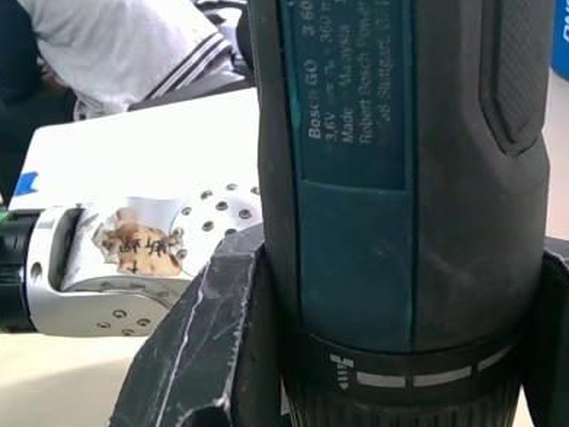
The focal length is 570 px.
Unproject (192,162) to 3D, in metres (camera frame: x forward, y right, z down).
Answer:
(0.585, -0.090, -0.052)

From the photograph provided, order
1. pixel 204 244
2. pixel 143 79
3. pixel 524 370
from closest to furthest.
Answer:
pixel 524 370
pixel 204 244
pixel 143 79

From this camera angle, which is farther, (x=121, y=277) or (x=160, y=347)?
(x=121, y=277)

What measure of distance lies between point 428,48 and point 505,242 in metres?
0.024

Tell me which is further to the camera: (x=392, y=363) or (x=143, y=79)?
(x=143, y=79)

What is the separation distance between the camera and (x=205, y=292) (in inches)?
2.81

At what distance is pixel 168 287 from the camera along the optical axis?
256 mm

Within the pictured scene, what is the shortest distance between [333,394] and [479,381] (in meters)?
0.019

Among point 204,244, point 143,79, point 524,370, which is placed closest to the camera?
point 524,370

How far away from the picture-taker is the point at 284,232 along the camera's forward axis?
70 mm

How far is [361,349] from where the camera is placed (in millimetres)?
71

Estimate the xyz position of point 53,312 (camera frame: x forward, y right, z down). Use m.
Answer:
(0.265, -0.100, 0.043)

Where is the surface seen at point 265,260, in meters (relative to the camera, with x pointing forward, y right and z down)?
(0.078, -0.002, 0.006)

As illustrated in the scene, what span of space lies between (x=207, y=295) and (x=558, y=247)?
4.7 centimetres

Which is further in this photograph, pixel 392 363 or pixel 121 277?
pixel 121 277

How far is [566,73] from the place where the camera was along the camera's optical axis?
1.956 feet

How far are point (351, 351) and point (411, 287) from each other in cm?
1.3

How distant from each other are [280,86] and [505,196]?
0.028 m

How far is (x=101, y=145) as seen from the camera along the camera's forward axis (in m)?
0.640

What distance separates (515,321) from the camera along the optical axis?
0.071 m

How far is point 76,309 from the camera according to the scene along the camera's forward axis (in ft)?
0.866

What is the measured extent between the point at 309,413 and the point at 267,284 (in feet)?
0.068

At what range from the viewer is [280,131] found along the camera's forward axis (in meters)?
0.064
